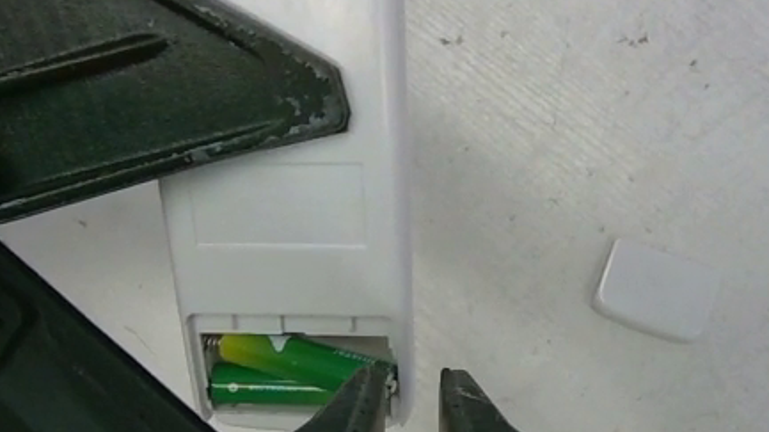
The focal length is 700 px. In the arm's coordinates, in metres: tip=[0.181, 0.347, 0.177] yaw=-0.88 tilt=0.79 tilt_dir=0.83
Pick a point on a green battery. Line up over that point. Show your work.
Green battery: at (276, 388)
Going straight down, the gripper lands at: (418, 369)
Error right in the picture ≈ -0.034 m
Error up in the picture ≈ -0.005 m
Picture right, in the arm's axes = (cos(yaw), sin(yaw)) = (cos(-0.88), sin(-0.88)) = (0.637, -0.771)
Picture up, in the arm's axes = (-sin(yaw), cos(yaw)) = (0.771, 0.637)
Move = error right × picture right + error up × picture up = -0.034 × (0.637, -0.771) + (-0.005) × (0.771, 0.637) = (-0.026, 0.023) m
Goal = tip + move = (0.181, 0.347) + (-0.026, 0.023) = (0.155, 0.370) m
Distance to move = √((-0.026)² + 0.023²) = 0.035 m
Lined up before the move (within 0.02 m)? 0.035 ≥ 0.02, so no
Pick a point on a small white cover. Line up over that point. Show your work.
Small white cover: at (658, 288)
Going straight down, the gripper lands at: (418, 369)
Error right in the picture ≈ 0.083 m
Error up in the picture ≈ 0.006 m
Picture right, in the arm's axes = (cos(yaw), sin(yaw)) = (cos(-0.88), sin(-0.88)) = (0.637, -0.771)
Picture up, in the arm's axes = (-sin(yaw), cos(yaw)) = (0.771, 0.637)
Move = error right × picture right + error up × picture up = 0.083 × (0.637, -0.771) + 0.006 × (0.771, 0.637) = (0.057, -0.060) m
Goal = tip + move = (0.181, 0.347) + (0.057, -0.060) = (0.238, 0.287) m
Distance to move = √(0.057² + (-0.060)²) = 0.083 m
Lined up before the move (within 0.02 m)? 0.083 ≥ 0.02, so no
